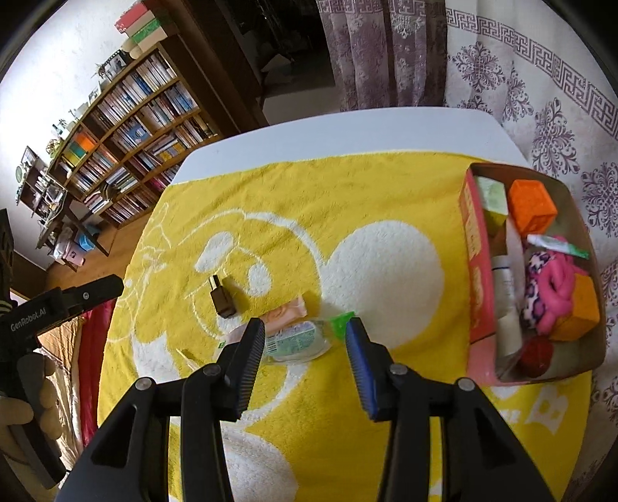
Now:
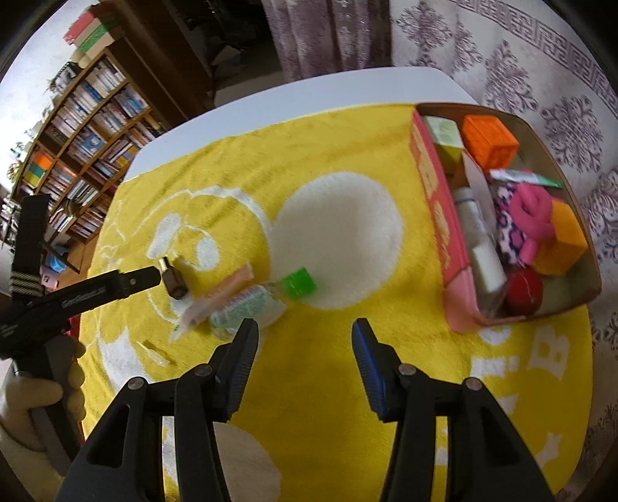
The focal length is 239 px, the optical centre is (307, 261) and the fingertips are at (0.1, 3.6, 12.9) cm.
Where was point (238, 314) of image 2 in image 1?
[288, 345]
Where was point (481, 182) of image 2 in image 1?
[518, 250]
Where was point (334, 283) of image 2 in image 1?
[377, 329]
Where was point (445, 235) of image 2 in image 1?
[479, 299]
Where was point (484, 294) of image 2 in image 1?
[502, 356]
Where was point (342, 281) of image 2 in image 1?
[384, 328]
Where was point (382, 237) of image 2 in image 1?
[423, 292]
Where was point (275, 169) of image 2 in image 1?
[331, 206]
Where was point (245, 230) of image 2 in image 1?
[298, 264]
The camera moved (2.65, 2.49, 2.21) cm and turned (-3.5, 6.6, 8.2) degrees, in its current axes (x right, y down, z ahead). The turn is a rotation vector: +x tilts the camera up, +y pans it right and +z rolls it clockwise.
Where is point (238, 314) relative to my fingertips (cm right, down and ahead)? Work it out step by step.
Same point in image 1: (288, 345)
Lens distortion: too large to triangulate
Depth by eye ~ 19.2 cm
Right of the camera ~ -5.9 cm
Down from the camera ~ 4.5 cm
From the fingertips = (right, down, depth) - fingertips = (-5.9, 4.5, 19.2) - (0.1, 3.6, 12.9) = (-6.0, 0.9, 6.3) cm
Between the fingers? no
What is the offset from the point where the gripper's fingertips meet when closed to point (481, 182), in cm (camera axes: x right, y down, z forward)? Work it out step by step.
Same point in image 1: (518, 250)
Lens distortion: too large to triangulate
Depth by eye ~ 18.3 cm
Right of the camera ~ 17.5 cm
Down from the camera ~ -8.0 cm
From the fingertips = (right, down, depth) - fingertips = (17.5, -8.0, 18.3) - (0.1, 3.6, 12.9) = (17.4, -11.6, 5.4) cm
Between the fingers? no
